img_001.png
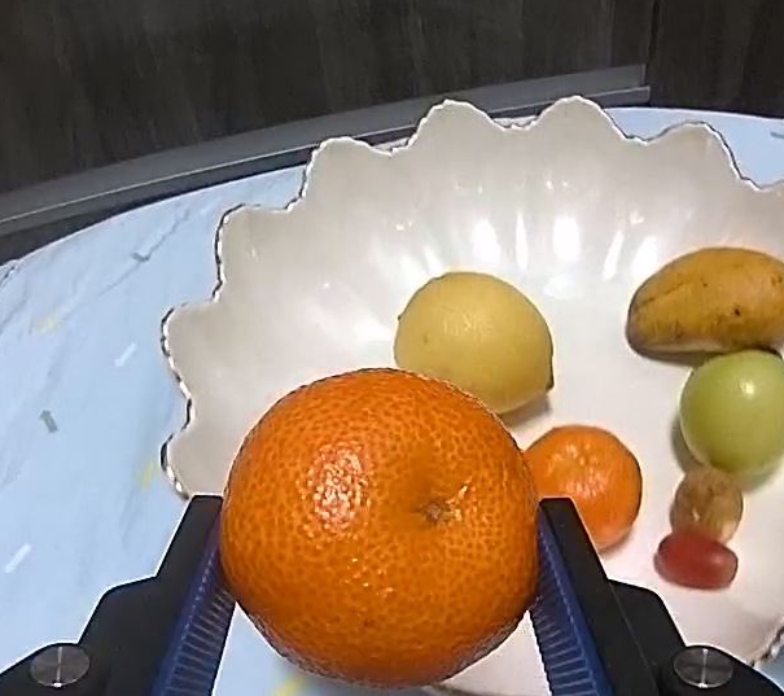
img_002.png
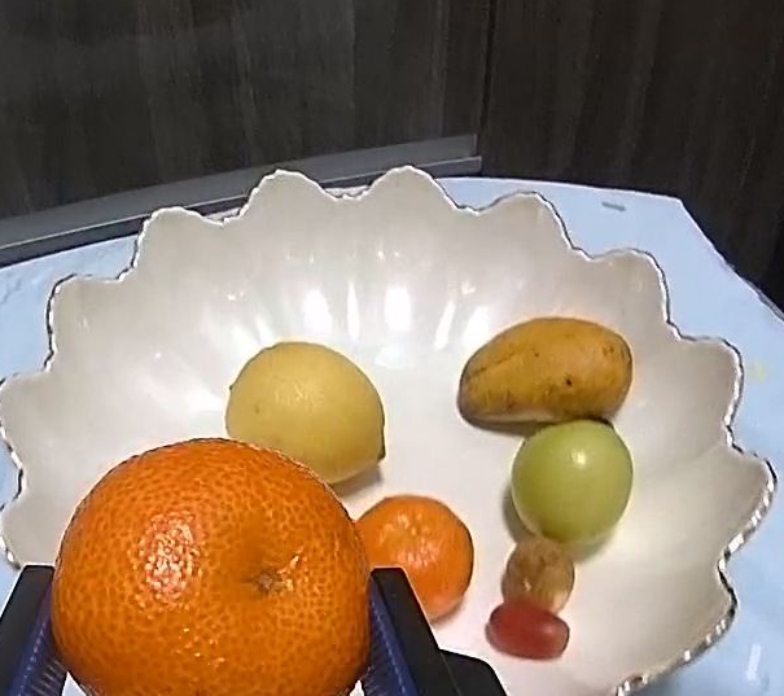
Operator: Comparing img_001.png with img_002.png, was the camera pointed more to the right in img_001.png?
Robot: no
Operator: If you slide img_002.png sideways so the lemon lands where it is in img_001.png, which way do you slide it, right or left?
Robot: right
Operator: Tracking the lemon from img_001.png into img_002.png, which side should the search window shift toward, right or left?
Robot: left
